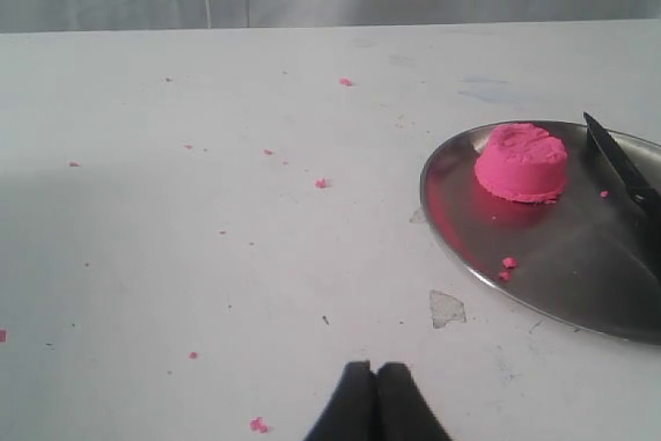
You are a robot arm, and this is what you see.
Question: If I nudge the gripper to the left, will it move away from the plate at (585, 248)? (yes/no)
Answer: yes

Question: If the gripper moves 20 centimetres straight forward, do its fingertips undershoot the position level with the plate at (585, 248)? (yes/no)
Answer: yes

